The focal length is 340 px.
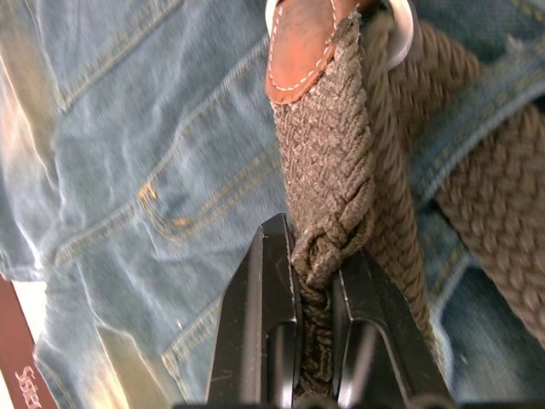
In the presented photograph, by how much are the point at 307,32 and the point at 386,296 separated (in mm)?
62

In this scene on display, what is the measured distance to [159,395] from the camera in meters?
0.228

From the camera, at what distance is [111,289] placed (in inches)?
9.37

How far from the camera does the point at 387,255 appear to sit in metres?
0.083

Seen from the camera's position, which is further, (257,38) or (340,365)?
(257,38)

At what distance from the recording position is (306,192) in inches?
2.97

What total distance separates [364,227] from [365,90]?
0.031 meters

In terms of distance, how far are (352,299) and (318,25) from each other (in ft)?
0.201

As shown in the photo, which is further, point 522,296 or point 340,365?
point 522,296

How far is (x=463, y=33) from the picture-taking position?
3.79 inches

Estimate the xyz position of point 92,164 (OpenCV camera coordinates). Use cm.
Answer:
(-12.3, -2.5, 22.9)

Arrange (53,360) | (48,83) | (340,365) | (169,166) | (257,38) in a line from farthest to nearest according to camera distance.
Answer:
(53,360), (48,83), (169,166), (257,38), (340,365)

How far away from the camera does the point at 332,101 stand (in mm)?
72

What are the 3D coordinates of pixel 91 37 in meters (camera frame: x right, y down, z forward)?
(-0.115, -0.104, 0.212)

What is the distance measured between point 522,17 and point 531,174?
0.042 metres

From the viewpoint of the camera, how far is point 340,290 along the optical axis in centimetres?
6.4

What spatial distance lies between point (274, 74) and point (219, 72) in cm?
7.1

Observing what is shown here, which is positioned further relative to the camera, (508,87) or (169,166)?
(169,166)

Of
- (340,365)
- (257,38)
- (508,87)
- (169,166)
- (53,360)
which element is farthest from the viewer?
(53,360)

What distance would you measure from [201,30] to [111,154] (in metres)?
0.104

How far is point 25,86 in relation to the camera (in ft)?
0.878

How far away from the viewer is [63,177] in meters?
0.251

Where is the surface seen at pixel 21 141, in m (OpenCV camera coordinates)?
(-0.212, -0.050, 0.282)
